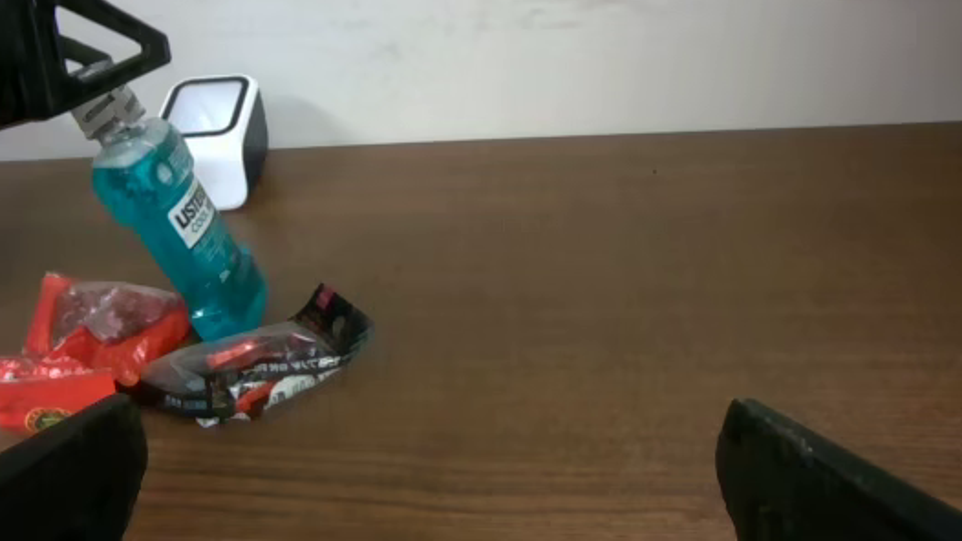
1. Would a 12 centimeters advance of the TCP along its approach vector fall short of the dark packet?
Yes.
2. Where's the dark packet relative to the claw, left or right?
Left.
